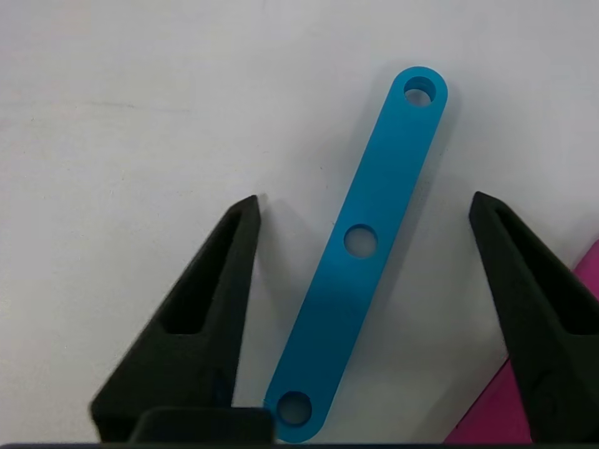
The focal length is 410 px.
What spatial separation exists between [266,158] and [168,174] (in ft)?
0.105

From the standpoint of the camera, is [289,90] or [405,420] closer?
[405,420]

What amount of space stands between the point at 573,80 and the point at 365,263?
0.301 ft

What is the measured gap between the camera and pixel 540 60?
0.416 ft

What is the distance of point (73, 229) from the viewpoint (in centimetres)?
13.4

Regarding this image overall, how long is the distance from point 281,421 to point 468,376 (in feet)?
0.178

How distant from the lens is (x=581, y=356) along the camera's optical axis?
7.3 cm

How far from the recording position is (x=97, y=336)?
0.126 m

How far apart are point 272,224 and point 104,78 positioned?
0.077 meters

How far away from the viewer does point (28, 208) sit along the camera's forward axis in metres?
0.136

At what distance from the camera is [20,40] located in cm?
14.8

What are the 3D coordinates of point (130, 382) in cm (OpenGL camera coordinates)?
(-3.0, -2.8, -7.5)

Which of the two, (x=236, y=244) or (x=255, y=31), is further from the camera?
(x=255, y=31)

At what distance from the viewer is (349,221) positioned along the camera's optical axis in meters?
0.115

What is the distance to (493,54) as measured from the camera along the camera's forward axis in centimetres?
12.9

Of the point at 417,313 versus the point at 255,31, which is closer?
the point at 417,313

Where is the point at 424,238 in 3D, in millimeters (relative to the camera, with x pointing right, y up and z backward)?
(38, -4, -121)

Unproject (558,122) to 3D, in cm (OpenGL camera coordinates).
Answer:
(8.2, 3.3, -12.3)

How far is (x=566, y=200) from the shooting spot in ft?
0.387

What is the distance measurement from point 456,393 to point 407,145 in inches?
2.88

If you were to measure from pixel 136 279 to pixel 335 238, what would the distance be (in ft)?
0.206
